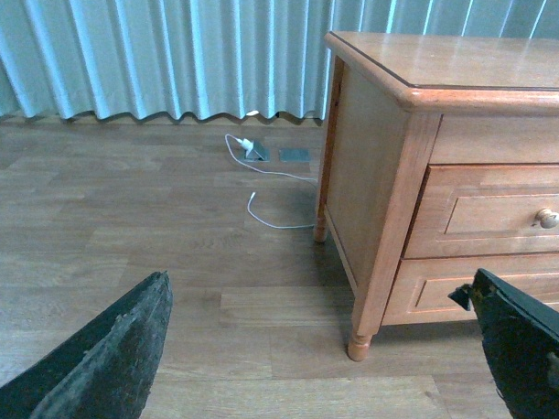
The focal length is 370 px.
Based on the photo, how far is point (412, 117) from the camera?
39.7 centimetres

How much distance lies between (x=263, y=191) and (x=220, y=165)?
26.3 cm

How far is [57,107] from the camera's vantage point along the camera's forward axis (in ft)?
5.322

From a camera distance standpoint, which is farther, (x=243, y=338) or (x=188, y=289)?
(x=188, y=289)

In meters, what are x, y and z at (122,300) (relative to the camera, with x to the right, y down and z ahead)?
(-0.036, 0.021, 0.083)

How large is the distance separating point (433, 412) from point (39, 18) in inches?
71.44

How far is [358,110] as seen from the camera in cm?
58.9

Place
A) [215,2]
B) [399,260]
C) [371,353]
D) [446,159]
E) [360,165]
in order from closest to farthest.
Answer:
[446,159] → [399,260] → [360,165] → [371,353] → [215,2]

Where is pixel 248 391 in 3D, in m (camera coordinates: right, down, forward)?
(-0.053, 0.312, 0.621)

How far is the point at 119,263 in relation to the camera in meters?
0.897

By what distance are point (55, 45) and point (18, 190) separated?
70.2 centimetres

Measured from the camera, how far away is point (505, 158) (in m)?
0.447

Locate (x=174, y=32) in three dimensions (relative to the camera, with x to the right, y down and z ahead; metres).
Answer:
(-0.436, -0.733, 1.511)

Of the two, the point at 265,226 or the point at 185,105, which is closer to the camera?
the point at 265,226

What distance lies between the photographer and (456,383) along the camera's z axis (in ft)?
2.088

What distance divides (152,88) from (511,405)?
1.790 metres

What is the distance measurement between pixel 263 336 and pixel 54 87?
4.860ft

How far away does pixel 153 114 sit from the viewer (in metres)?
1.730

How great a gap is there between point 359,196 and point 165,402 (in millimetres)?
471

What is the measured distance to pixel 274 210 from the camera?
1.117 meters

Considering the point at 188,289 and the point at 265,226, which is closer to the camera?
the point at 188,289

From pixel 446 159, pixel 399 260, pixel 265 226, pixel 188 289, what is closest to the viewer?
pixel 446 159

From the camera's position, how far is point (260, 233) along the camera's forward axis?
101.4 cm
